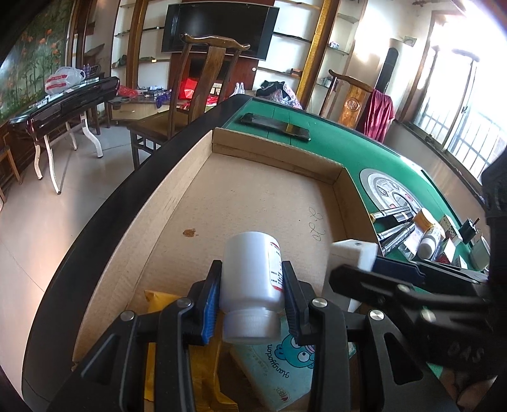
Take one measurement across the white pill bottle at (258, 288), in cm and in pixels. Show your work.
Actual span ~ 3.1 cm
Endpoints: (220, 288), (283, 288)
Span in pixels = 283 - 220 = 63 px
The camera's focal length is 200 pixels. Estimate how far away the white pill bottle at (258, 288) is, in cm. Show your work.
Distance from the camera = focal length * actual span / span in pixels = 200 * 3.1 / 63 = 9.8 cm
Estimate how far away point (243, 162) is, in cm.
26.3
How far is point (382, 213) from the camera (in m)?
0.25
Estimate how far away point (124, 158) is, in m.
1.39
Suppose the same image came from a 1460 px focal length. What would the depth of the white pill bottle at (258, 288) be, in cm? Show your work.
Distance from the camera = focal length * actual span / span in pixels = 1460 * 3.1 / 63 = 71.8 cm
